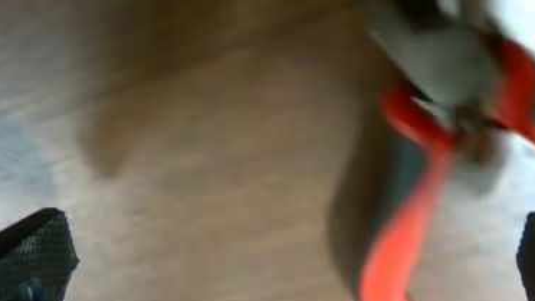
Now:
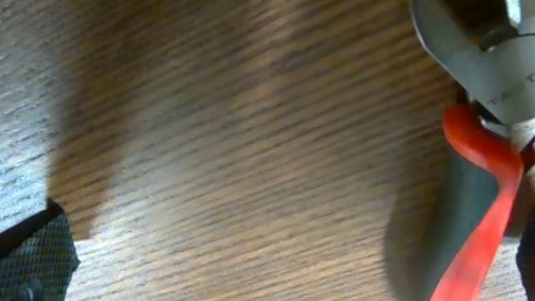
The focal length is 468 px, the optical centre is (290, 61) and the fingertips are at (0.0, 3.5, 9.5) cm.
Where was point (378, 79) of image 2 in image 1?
[330, 59]
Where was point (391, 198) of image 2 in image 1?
[338, 171]
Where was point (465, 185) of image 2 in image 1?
[401, 158]
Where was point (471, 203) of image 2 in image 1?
[404, 175]
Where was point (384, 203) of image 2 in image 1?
[331, 176]
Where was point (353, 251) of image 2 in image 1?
[301, 222]
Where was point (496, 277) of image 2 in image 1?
[430, 254]
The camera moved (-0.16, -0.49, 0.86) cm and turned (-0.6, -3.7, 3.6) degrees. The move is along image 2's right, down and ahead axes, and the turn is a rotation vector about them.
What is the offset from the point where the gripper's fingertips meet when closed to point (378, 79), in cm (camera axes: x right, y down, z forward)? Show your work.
Same point in image 1: (330, 59)
Lens distortion: small
With the camera's turn undone = (330, 59) rotated by (0.6, 3.7, -3.6) degrees = (360, 51)
Disparity in y = 51 - 79 = -28 px
Pixels from centre = 51 - 61 = -10 px
Depth = (focal length * move down - pixels from centre * move ahead) / disparity = (468 * (-0.49) - (-10) * 0.86) / (-28) = (-229.32 - (-8.6)) / (-28) = -220.72 / (-28) = 7.9 cm
Right of the camera = (x - centre x) * depth / focal length = (378 - 290) * 7.9 / 468 = 1.5 cm
Down from the camera = (y - centre y) * depth / focal length = (79 - 61) * 7.9 / 468 = 0.3 cm
Offset = (right, down, depth) - fingertips = (1.5, 0.3, 7.9) - (0.0, 3.5, 9.5) = (1.5, -3.2, -1.6) cm
Between the fingers? no
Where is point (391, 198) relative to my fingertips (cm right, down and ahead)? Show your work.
Same point in image 1: (338, 171)
Lens distortion: small
With the camera's turn undone = (338, 171) rotated by (0.6, 3.7, -3.6) degrees = (375, 163)
Disparity in y = 163 - 198 = -35 px
Pixels from centre = 163 - 61 = 102 px
Depth = (focal length * move down - pixels from centre * move ahead) / disparity = (468 * (-0.49) - 102 * 0.86) / (-35) = (-229.32 - 87.72) / (-35) = -317.04 / (-35) = 9.1 cm
Right of the camera = (x - centre x) * depth / focal length = (391 - 290) * 9.1 / 468 = 2.0 cm
Down from the camera = (y - centre y) * depth / focal length = (198 - 61) * 9.1 / 468 = 2.7 cm
Offset = (right, down, depth) - fingertips = (2.0, 2.7, 9.1) - (0.0, 3.5, 9.5) = (2.0, -0.8, -0.4) cm
Between the fingers? yes
